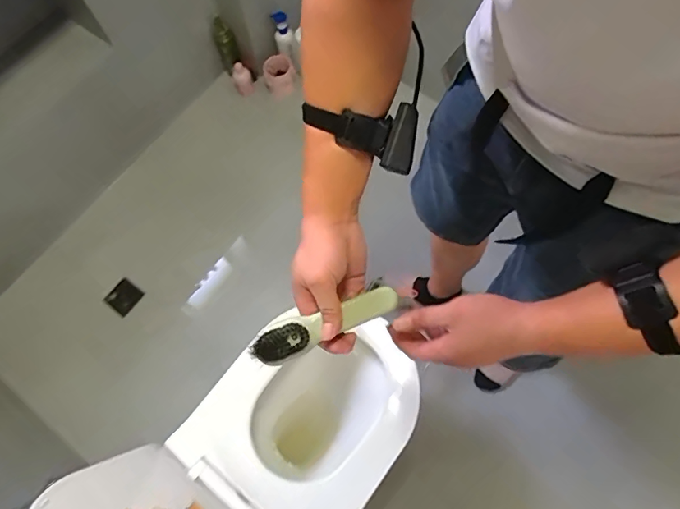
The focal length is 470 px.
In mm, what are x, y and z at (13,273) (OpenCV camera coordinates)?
(-1157, 68, 1666)

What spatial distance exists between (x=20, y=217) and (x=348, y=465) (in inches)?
55.76

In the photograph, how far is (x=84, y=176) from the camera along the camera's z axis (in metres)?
1.74

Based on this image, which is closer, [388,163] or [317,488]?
[388,163]

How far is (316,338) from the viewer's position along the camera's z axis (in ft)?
1.69

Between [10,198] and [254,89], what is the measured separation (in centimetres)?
92.1

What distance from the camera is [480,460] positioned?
156.4 centimetres

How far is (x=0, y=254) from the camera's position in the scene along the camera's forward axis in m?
1.61

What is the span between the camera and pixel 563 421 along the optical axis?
1.53m

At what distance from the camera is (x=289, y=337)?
505 millimetres

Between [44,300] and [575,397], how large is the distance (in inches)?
69.37

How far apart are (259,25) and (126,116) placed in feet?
2.02

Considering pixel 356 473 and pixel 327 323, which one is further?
pixel 356 473

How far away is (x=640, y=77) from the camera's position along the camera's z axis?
293mm

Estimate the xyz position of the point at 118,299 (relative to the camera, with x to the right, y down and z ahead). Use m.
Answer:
(-0.698, 0.141, 1.483)

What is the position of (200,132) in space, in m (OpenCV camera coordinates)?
(-0.517, -0.453, 1.745)

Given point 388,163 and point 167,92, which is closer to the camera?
point 388,163

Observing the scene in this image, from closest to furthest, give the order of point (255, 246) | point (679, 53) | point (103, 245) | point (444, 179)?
point (679, 53) < point (444, 179) < point (103, 245) < point (255, 246)

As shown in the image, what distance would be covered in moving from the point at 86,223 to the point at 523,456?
1657mm

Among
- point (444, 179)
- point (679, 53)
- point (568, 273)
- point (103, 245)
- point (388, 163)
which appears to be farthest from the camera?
point (103, 245)

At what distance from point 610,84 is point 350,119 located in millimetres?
232

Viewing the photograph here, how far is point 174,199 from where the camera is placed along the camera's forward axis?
1.71 m

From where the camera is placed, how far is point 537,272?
658 mm
